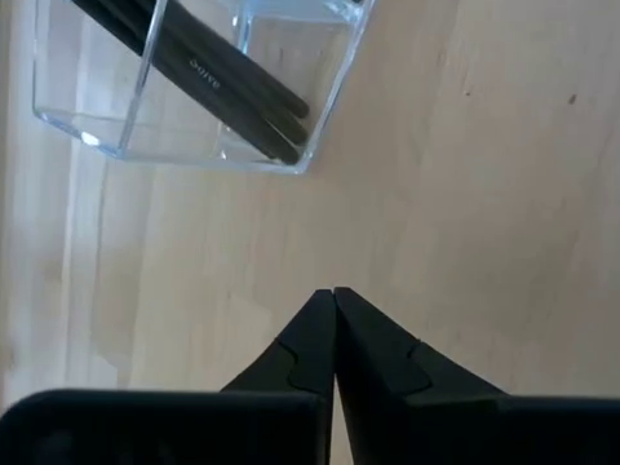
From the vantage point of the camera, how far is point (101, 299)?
9.43 inches

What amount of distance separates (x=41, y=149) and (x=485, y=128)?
11.13 inches

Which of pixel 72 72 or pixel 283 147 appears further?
pixel 72 72

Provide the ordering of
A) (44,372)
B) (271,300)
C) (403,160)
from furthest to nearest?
(44,372) > (271,300) > (403,160)

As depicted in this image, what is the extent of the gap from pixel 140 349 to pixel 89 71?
0.165m

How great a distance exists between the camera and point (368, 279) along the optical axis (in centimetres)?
14.4

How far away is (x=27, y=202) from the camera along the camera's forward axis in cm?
29.3

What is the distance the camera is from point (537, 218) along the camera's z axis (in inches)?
4.57

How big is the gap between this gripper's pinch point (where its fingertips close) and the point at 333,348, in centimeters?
3.6

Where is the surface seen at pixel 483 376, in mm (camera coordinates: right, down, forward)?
(50, 42, 125)

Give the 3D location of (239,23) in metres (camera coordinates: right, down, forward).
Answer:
(-0.030, -0.087, 0.173)

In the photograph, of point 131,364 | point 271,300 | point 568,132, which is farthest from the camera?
point 131,364

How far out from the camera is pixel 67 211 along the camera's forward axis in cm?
26.0

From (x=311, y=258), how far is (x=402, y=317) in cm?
3.9

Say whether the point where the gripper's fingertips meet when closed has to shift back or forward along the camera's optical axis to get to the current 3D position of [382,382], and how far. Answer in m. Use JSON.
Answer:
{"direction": "back", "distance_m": 0.049}

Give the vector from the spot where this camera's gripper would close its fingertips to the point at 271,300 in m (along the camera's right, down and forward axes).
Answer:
(-0.018, 0.007, 0.058)

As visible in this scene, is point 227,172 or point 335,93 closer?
point 335,93

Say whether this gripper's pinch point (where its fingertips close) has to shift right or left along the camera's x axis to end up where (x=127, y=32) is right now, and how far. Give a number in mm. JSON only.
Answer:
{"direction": "left", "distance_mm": 56}

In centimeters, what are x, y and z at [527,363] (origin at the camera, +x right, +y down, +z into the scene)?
(6.0, 3.6, 11.8)

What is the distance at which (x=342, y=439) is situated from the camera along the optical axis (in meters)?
0.151

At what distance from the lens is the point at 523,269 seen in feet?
0.388

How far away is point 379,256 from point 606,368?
6.6cm

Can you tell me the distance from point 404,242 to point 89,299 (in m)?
0.203

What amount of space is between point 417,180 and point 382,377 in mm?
84

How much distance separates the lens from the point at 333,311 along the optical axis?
9.0 centimetres

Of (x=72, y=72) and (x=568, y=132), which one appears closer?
(x=568, y=132)

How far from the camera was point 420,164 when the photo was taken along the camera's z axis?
13.3cm
